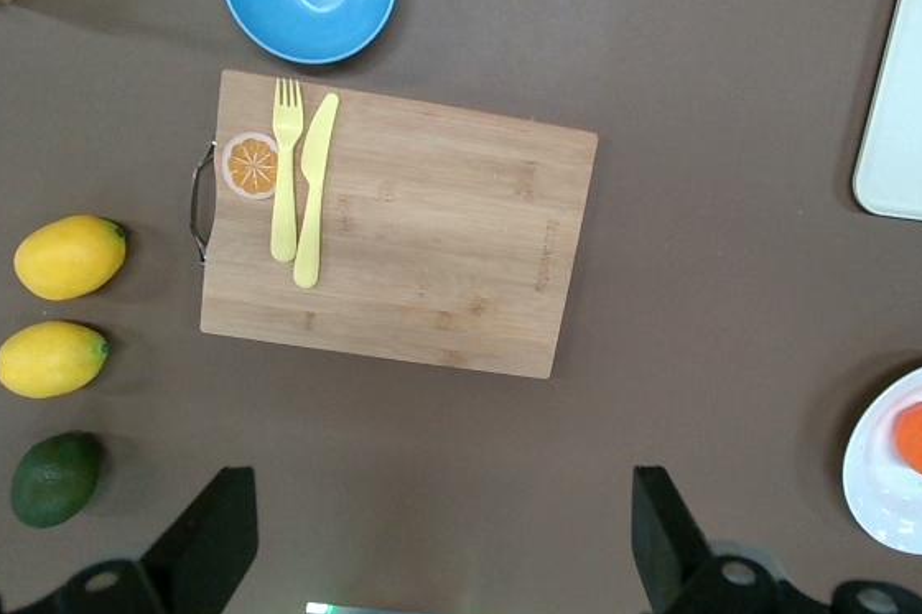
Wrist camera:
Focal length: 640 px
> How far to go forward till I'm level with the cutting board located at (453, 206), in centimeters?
42.0
